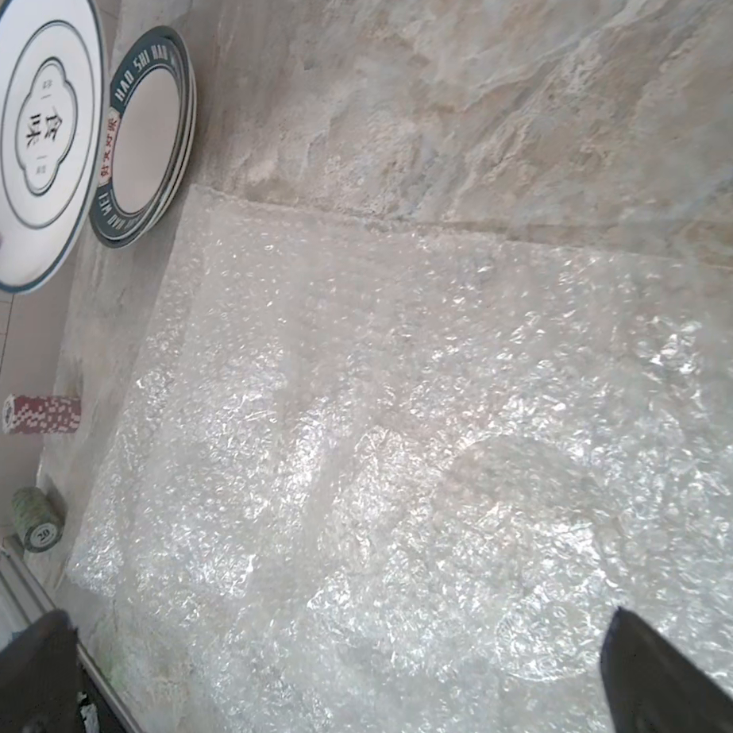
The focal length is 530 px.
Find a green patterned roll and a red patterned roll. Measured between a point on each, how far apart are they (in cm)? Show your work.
Green patterned roll: pixel (39, 518), depth ≈ 59.0 cm
Red patterned roll: pixel (41, 415), depth ≈ 59.0 cm
Offset across the image ≈ 10.6 cm
Depth offset = 59.0 - 59.0 = 0.0 cm
Distance = sqrt(offset across the image^2 + depth offset^2) = sqrt(10.6^2 + 0.0^2) = 10.6 cm
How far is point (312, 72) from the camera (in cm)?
40.3
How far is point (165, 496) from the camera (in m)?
0.47
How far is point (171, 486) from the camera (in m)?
0.46
